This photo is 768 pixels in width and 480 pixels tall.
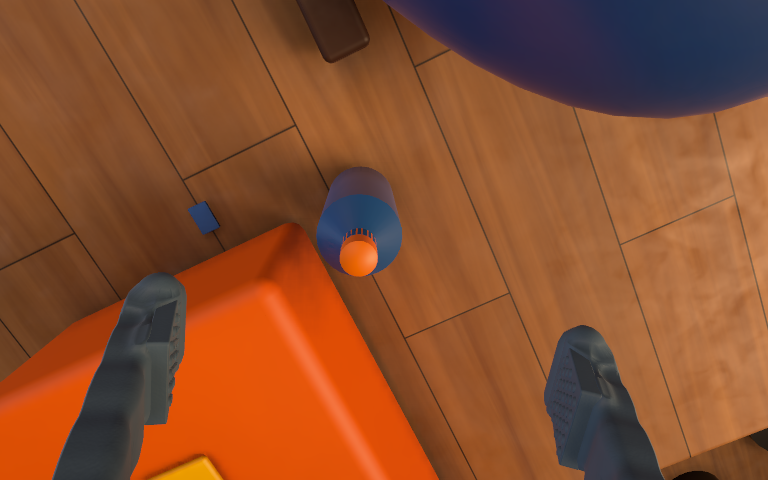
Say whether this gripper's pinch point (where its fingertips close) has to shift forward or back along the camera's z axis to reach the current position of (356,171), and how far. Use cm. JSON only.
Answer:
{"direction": "forward", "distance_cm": 20.0}

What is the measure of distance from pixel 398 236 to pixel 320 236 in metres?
0.047

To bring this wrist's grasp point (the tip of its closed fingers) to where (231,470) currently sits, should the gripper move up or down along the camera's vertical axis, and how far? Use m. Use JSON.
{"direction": "down", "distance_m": 0.107}

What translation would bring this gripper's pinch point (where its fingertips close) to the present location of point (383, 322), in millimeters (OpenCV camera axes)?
(3, 37, 262)

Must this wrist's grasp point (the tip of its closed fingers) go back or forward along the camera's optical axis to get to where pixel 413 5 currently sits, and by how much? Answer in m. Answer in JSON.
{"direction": "forward", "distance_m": 0.037}

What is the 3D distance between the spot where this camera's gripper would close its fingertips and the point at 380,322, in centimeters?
26.5

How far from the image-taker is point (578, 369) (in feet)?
0.487

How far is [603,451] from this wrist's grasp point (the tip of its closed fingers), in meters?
0.079

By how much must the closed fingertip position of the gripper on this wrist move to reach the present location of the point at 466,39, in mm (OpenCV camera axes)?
(38, -119, 36)

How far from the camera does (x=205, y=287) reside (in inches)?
12.38

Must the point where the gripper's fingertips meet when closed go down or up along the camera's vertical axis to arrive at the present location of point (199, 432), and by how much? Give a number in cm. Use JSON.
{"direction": "down", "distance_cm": 8.0}

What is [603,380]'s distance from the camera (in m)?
0.145

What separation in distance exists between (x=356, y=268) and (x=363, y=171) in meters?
0.131

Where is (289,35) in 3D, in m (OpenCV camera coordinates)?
(-0.069, -0.149, 0.364)

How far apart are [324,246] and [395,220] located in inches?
1.78

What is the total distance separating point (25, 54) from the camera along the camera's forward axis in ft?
1.187

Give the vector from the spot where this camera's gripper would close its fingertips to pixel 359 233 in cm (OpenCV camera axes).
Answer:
(-1.0, -3.8, 9.9)

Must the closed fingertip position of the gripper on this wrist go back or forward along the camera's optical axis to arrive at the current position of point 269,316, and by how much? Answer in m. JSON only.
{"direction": "forward", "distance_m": 0.104}

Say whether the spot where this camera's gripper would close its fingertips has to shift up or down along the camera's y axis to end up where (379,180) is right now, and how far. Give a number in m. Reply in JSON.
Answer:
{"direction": "up", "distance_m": 0.078}

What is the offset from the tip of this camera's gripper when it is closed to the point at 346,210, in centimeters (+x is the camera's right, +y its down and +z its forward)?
(-1.8, -5.2, 11.6)
